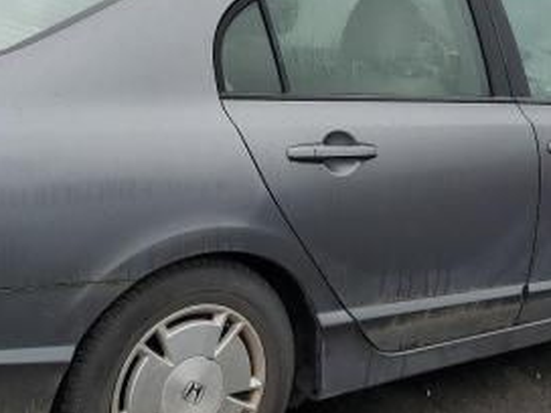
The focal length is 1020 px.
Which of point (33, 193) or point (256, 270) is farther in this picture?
point (256, 270)

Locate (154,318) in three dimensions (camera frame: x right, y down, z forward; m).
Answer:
(-0.29, 0.27, 2.47)

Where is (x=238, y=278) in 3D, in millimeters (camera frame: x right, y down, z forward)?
(-95, 181, 2588)

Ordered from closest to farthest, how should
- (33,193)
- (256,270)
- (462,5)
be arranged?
(33,193) → (256,270) → (462,5)

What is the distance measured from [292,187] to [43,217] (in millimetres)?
666

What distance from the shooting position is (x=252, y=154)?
101 inches

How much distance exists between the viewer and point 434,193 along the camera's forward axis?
2908 millimetres

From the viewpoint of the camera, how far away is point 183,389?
258 cm

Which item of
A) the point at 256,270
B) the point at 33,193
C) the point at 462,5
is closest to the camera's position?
the point at 33,193

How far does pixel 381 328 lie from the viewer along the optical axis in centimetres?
292

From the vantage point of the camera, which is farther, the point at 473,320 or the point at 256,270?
the point at 473,320

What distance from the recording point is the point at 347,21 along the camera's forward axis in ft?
9.53

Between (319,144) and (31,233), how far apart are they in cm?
81

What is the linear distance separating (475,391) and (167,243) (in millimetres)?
1550

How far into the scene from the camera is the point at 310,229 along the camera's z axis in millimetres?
2663

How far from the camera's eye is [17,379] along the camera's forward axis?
232cm

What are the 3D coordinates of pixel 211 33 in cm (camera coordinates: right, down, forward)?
(-16, -44, 260)

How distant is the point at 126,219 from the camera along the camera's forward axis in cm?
236

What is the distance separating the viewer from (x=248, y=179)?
253cm

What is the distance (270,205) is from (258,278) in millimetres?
206

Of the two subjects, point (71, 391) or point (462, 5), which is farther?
point (462, 5)

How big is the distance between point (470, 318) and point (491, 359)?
68 centimetres

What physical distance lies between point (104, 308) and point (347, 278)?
0.72 m
